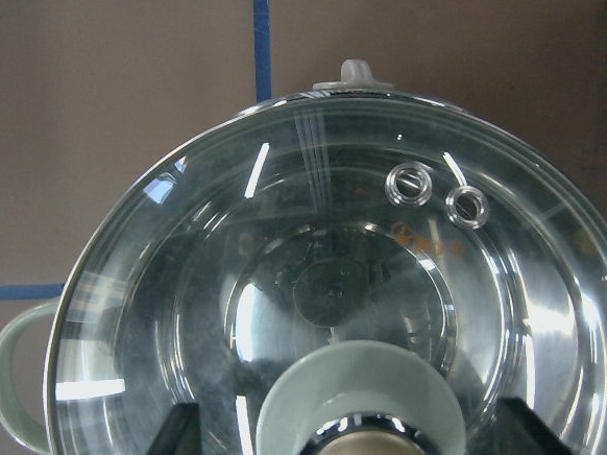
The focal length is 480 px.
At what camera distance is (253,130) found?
187mm

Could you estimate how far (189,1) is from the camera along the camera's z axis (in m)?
0.30

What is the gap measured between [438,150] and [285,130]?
0.06 meters

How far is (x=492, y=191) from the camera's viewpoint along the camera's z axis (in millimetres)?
195

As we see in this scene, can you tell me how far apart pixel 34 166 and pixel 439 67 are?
0.27 m

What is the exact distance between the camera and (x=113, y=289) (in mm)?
193

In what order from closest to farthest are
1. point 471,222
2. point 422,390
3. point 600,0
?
1. point 422,390
2. point 471,222
3. point 600,0

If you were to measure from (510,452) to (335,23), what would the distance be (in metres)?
0.26

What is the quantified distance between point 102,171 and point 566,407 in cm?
29.1

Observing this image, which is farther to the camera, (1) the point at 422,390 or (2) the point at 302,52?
(2) the point at 302,52

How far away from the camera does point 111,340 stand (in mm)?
199

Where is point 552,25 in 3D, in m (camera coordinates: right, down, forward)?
(0.156, -0.127, 0.299)

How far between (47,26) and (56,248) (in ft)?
0.47

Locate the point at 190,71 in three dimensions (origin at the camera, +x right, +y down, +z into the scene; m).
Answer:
(-0.072, -0.099, 0.309)

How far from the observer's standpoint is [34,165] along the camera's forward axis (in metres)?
0.32

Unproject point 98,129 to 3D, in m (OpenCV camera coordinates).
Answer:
(-0.132, -0.063, 0.314)

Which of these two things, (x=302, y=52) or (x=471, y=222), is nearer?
(x=471, y=222)

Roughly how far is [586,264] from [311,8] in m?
0.22

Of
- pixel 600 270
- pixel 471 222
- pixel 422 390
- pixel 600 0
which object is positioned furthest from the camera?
pixel 600 0

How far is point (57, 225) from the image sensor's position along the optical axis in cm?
32.1

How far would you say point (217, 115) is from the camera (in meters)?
0.31

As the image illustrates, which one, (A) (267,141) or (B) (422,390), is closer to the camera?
(B) (422,390)

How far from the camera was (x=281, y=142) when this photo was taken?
0.20 metres
